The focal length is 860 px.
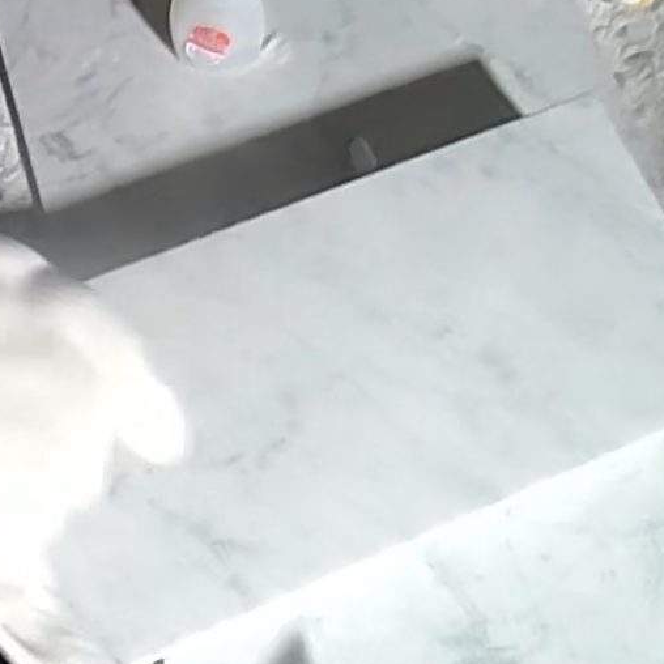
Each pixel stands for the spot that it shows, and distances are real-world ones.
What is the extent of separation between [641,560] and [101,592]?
24.2cm

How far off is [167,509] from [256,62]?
0.248 meters

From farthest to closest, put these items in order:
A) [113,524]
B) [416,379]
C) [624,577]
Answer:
1. [624,577]
2. [416,379]
3. [113,524]

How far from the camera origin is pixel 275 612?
1.200 ft

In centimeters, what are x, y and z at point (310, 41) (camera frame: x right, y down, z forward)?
(-1.3, -15.2, 47.1)

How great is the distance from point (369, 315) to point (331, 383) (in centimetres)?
3.4

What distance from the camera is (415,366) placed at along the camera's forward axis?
1.187 ft

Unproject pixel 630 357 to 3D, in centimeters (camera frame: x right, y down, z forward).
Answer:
(12.3, 1.2, 37.7)

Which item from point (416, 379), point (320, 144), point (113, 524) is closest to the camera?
point (113, 524)

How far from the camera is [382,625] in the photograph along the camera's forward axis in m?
0.373

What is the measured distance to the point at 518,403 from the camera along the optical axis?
36.3cm

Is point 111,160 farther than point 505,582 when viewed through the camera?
Yes

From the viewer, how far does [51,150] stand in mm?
426

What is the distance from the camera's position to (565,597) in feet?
1.278

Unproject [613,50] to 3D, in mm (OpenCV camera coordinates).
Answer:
(151, -152, 507)

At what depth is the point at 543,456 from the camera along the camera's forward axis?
35.7cm

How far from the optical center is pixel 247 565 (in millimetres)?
323

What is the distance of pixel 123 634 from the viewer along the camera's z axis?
1.010 ft

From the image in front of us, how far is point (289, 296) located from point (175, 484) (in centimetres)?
9.2

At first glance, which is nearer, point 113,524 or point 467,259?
point 113,524

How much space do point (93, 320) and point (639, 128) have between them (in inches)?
13.66

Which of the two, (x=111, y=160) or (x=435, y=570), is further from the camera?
(x=111, y=160)

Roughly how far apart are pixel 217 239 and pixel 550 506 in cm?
19.2
